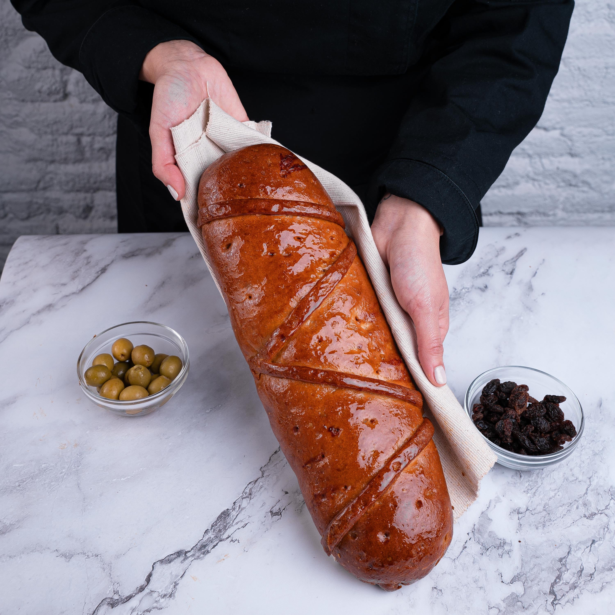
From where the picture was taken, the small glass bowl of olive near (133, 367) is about 71.4 centimeters away.
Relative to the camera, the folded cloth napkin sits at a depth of 64.5 centimeters.
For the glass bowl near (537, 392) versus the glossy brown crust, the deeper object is the glass bowl.
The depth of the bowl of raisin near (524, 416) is 68.6 centimeters.
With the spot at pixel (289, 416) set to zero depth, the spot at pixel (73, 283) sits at 22.5 centimeters.
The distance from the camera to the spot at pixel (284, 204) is 64.8 centimeters.
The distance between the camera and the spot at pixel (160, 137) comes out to 70.5 centimeters.
